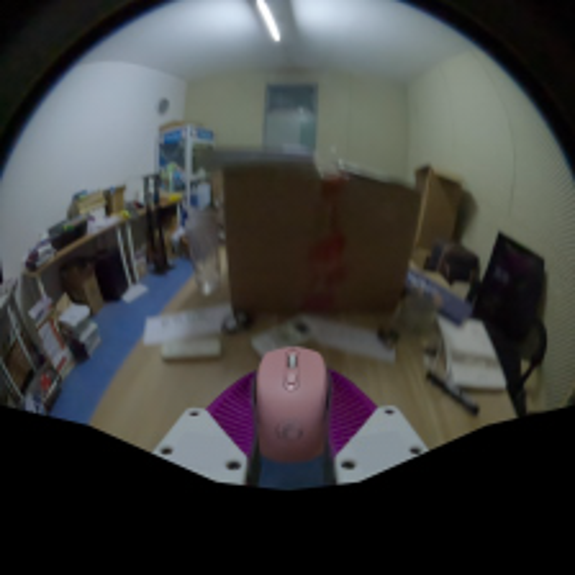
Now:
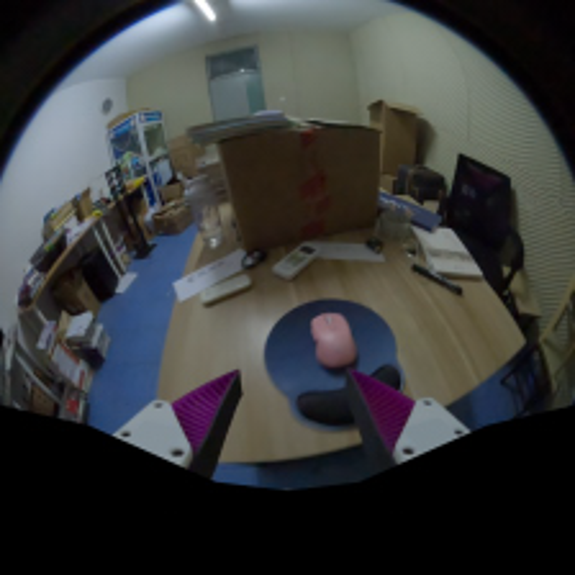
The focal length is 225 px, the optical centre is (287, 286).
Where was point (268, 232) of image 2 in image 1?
[262, 294]
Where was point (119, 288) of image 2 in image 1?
[126, 296]
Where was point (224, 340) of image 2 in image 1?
[165, 409]
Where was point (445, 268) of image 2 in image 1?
[466, 378]
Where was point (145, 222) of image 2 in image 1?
[171, 240]
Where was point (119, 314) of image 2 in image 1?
[117, 320]
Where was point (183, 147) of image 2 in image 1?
hidden
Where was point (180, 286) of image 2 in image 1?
[153, 325]
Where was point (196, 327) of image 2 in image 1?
[145, 380]
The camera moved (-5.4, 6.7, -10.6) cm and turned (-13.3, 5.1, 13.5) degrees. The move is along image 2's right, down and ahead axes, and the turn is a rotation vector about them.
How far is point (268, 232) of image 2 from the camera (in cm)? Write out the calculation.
Match in image 1: (262, 294)
Lens distortion: small
Without the rotation = (262, 294) rotated by (13.3, -5.1, -13.5) degrees = (237, 250)
Parallax in x = 237 - 268 = -31 px
Pixels from centre = 237 - 287 = -50 px
Depth = (focal length × move right - pixels from centre × move ahead) / parallax = (225 × (-5.4) - (-50) × (-10.6)) / (-31) = (-1215 - 530) / (-31) = -1745 / (-31) = 56.3 cm
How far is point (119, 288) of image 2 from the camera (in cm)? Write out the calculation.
Match in image 1: (126, 296)
Lens distortion: too large to triangulate
Depth ≈ 183.0 cm
